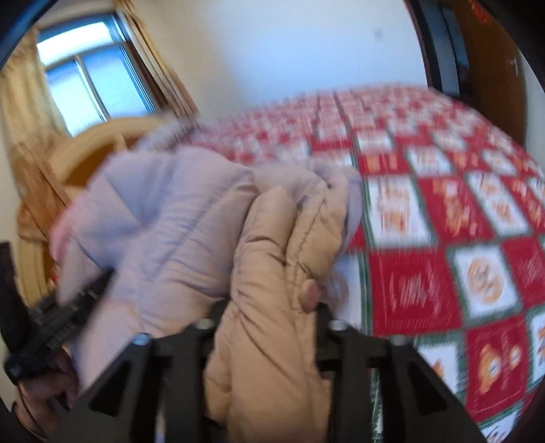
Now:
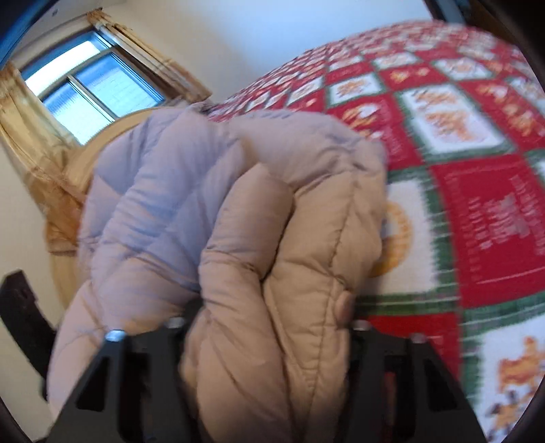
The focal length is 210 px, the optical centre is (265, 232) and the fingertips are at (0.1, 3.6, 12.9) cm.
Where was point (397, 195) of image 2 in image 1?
[343, 269]
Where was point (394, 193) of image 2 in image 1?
[341, 268]
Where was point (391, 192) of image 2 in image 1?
[339, 266]
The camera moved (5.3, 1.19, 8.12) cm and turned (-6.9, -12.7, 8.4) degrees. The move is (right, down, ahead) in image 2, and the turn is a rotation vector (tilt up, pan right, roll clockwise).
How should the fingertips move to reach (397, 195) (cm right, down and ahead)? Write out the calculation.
In image 1: (343, 269)
Lens distortion: too large to triangulate
Estimated depth ≈ 11.7 cm
Right of the camera ≈ 8.7 cm
Down from the camera ≈ -2.4 cm
Offset = (right, down, depth) − fingertips = (8.7, -2.4, 11.7) − (0.1, 3.6, 12.9) = (8.6, -6.0, -1.2) cm
Would closing now pinch that exact spot? no
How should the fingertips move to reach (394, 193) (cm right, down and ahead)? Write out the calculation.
In image 1: (341, 268)
Lens distortion: too large to triangulate
Estimated depth ≈ 11.9 cm
Right of the camera ≈ 8.6 cm
Down from the camera ≈ -2.6 cm
Offset = (right, down, depth) − fingertips = (8.6, -2.6, 11.9) − (0.1, 3.6, 12.9) = (8.5, -6.2, -1.0) cm
Would closing now pinch that exact spot? no
